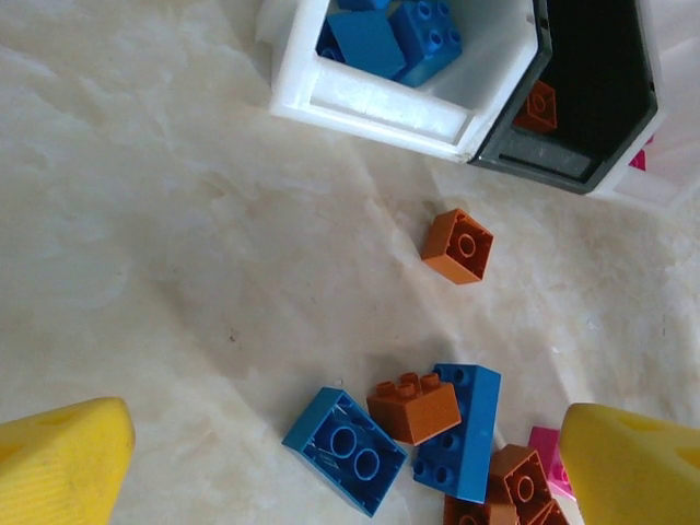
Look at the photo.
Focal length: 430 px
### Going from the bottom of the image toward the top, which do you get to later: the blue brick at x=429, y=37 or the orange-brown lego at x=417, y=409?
the blue brick

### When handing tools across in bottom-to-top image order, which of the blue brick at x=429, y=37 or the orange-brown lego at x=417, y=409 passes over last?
the blue brick

